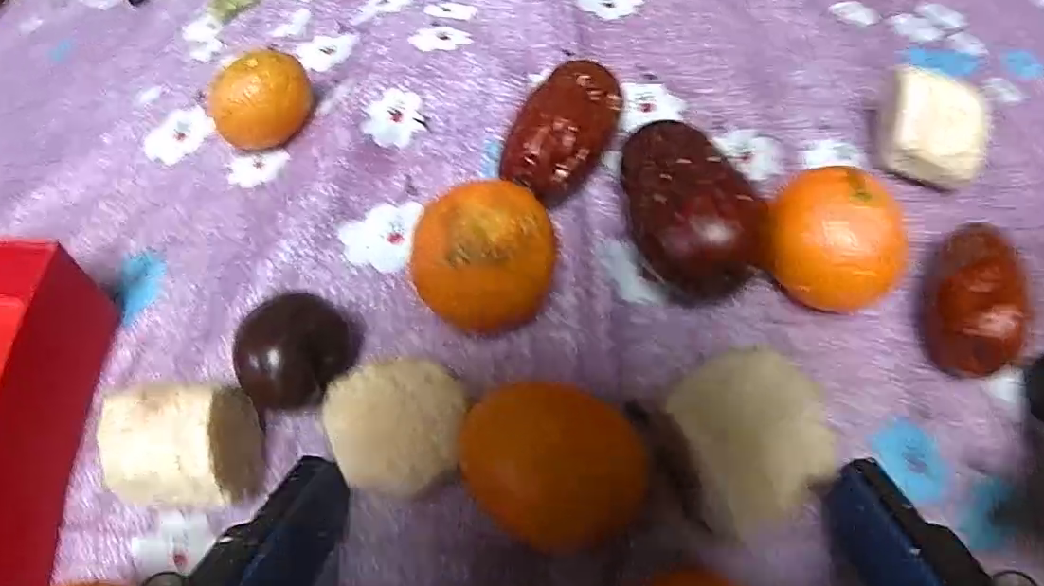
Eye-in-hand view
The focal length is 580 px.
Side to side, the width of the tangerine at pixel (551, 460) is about 3.2 cm.
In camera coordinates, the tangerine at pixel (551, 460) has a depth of 8.8 cm.
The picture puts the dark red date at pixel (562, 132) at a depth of 14.0 cm.
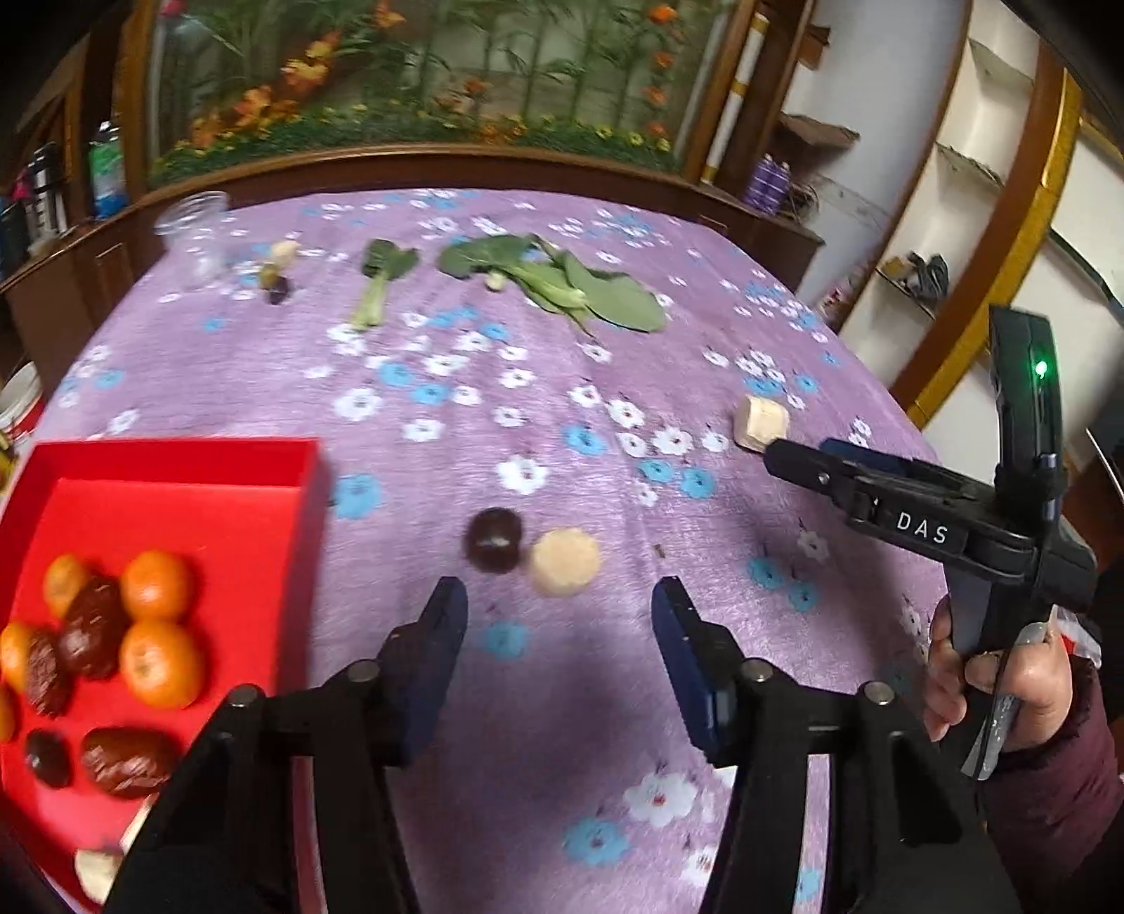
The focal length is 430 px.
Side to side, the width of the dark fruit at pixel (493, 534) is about 2.3 cm.
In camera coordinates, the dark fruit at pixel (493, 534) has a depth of 17.4 cm.
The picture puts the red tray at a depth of 16.7 cm.
